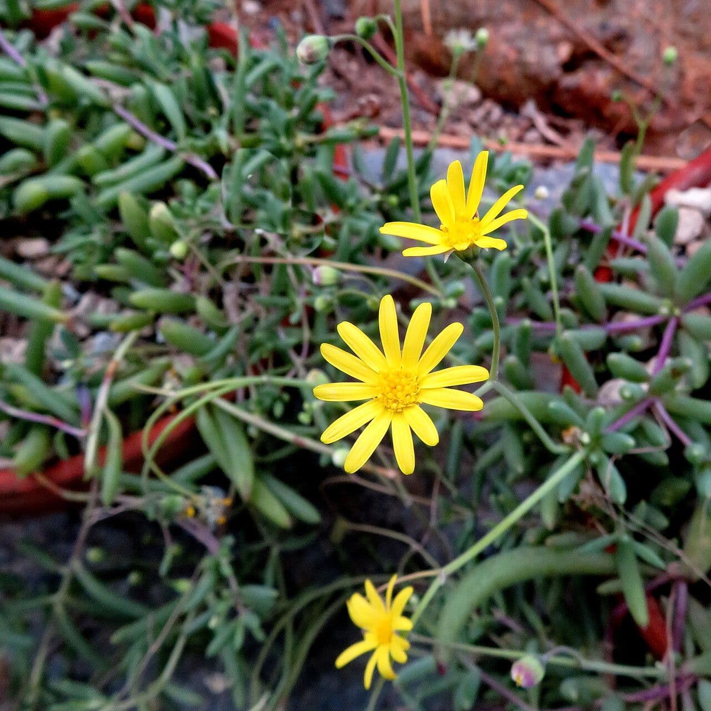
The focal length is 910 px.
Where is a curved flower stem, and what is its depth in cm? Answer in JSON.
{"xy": [498, 530], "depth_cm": 11.2}
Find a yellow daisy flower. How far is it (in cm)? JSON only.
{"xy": [395, 385], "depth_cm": 10.3}
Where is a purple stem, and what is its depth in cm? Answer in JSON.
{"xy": [165, 141], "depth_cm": 14.2}
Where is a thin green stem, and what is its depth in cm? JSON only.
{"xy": [554, 659], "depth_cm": 11.9}
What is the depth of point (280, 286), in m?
0.136
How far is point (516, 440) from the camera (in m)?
0.129
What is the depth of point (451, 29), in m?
0.200
